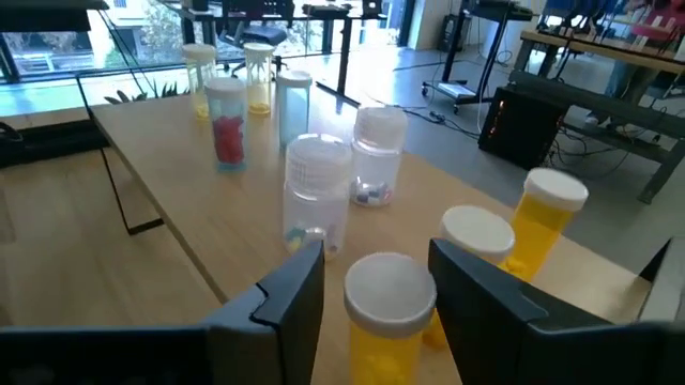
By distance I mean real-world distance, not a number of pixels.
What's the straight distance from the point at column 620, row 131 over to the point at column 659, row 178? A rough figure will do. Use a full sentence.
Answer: The distance of the point at column 620, row 131 from the point at column 659, row 178 is about 0.5 m.
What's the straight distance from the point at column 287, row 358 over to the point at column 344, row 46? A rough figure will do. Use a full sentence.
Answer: The distance of the point at column 287, row 358 from the point at column 344, row 46 is about 3.4 m.
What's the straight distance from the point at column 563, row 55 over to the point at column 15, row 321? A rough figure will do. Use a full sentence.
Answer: The distance of the point at column 563, row 55 from the point at column 15, row 321 is about 3.4 m.
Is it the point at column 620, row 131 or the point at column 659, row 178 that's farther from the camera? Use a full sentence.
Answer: Out of the point at column 620, row 131 and the point at column 659, row 178, the one further from the camera is the point at column 620, row 131.
